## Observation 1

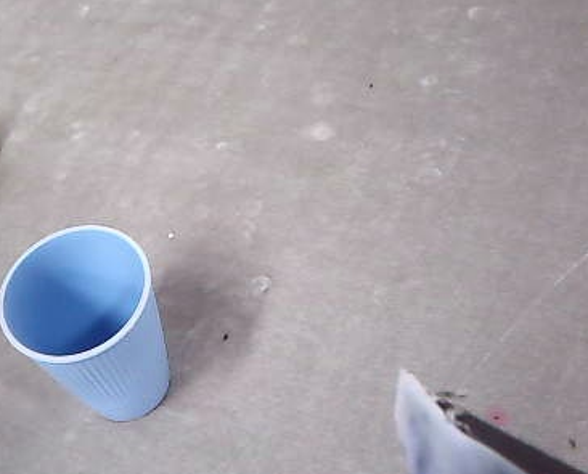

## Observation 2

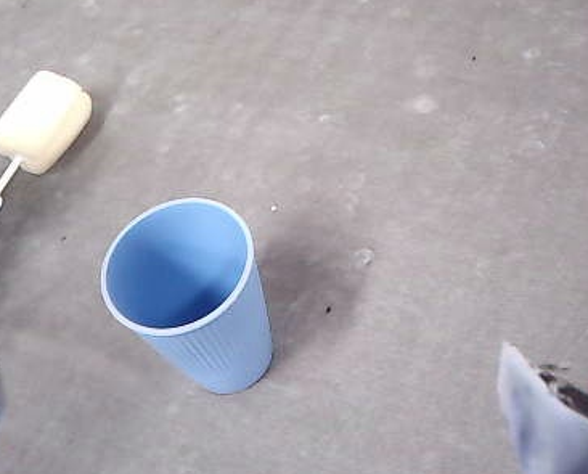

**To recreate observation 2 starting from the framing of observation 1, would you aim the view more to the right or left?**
Left

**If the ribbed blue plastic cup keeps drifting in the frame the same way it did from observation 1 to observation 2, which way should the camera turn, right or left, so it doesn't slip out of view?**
Right

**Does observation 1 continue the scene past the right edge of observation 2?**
Yes

